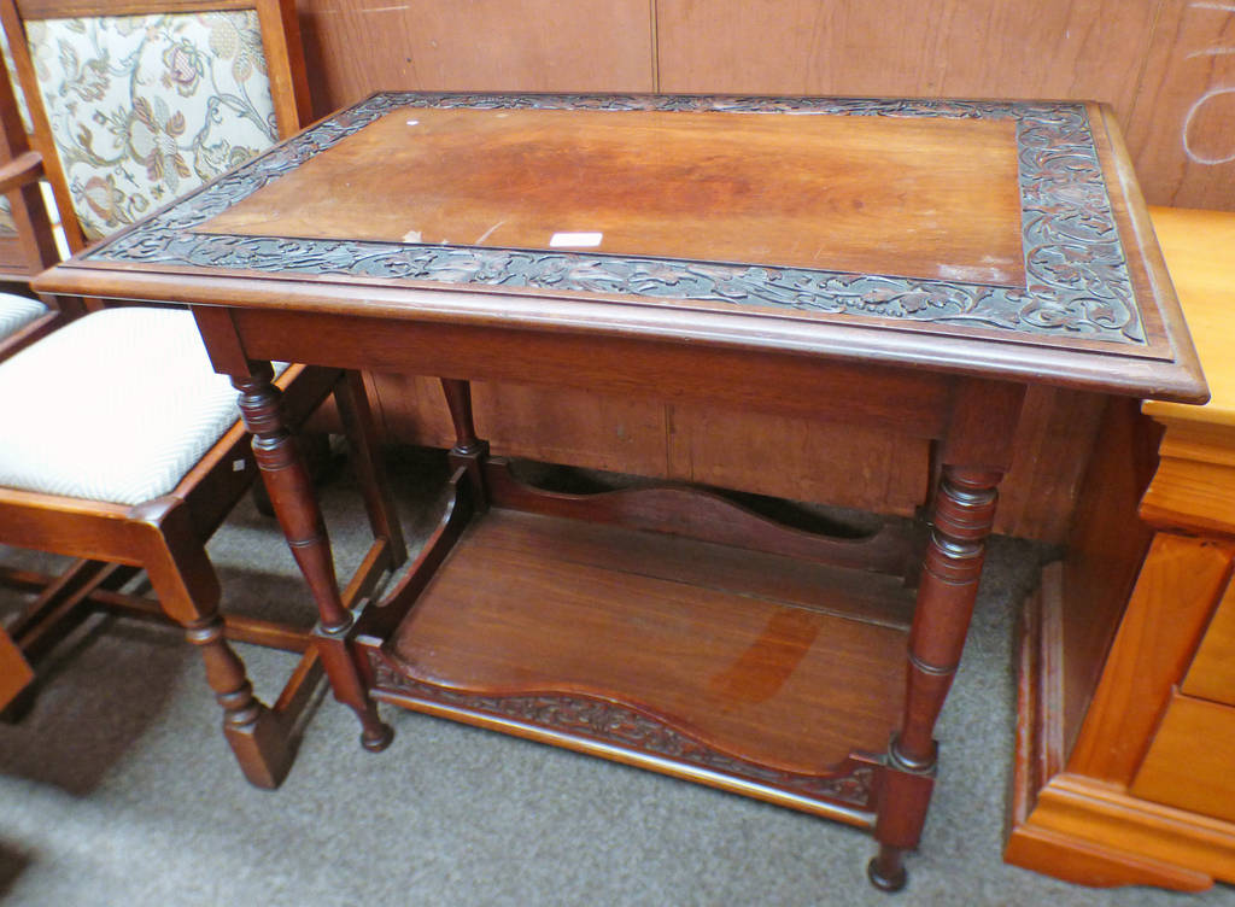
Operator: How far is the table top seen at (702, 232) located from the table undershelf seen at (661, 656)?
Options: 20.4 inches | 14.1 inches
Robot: 20.4 inches
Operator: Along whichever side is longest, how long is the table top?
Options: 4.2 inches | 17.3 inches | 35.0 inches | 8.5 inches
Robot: 35.0 inches
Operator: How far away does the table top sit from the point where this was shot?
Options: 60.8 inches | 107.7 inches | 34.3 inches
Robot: 34.3 inches
